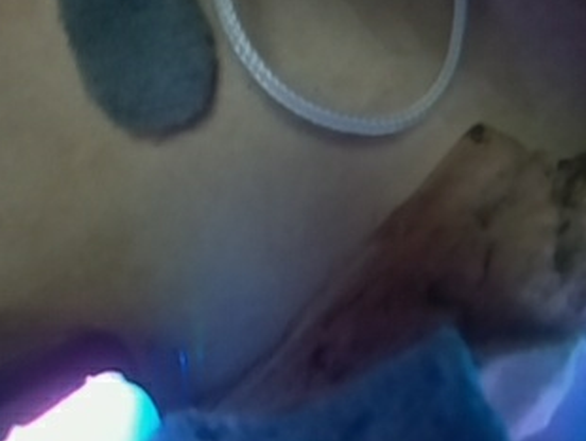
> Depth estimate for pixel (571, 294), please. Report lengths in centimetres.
7.4 cm
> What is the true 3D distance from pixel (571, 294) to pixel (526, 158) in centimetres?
1.8 cm
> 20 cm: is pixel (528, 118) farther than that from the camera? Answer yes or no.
No
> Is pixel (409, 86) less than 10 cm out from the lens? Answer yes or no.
Yes
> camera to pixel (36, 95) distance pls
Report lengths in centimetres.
7.7 cm
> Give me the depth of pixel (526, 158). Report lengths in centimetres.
7.7 cm
